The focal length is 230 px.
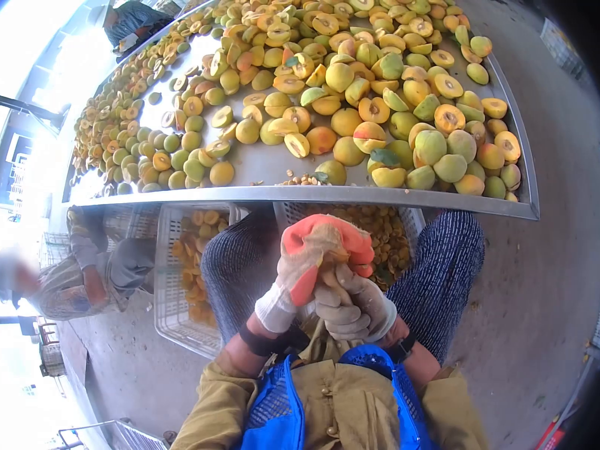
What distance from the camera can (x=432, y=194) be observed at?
31.3cm

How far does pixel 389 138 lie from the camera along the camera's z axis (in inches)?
15.88

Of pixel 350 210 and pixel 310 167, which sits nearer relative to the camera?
pixel 310 167

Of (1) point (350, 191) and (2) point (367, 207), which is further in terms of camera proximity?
(2) point (367, 207)

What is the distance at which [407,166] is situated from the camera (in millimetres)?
357

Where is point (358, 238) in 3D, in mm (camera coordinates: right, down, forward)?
(66, 15, 254)

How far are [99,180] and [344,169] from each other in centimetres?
111.3

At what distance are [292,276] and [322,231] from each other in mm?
67

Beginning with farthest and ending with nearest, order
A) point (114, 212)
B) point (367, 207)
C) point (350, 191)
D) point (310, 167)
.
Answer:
point (114, 212)
point (367, 207)
point (310, 167)
point (350, 191)

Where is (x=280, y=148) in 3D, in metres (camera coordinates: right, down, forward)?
(-0.039, -0.161, 0.467)

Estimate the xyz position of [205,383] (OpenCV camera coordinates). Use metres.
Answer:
(-0.144, 0.251, 0.278)

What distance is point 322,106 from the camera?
406 mm

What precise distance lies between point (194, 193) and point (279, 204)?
0.718ft

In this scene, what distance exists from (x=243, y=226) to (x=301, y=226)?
244 millimetres

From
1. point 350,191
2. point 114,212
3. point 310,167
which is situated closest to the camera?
point 350,191

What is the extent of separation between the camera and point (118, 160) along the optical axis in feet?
2.144

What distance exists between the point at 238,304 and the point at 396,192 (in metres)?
0.345

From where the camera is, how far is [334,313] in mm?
272

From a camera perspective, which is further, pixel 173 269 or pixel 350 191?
pixel 173 269

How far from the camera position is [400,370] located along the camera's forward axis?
0.765ft

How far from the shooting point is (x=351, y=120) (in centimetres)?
39.5

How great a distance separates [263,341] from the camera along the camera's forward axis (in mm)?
301

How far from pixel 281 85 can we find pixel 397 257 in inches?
23.47
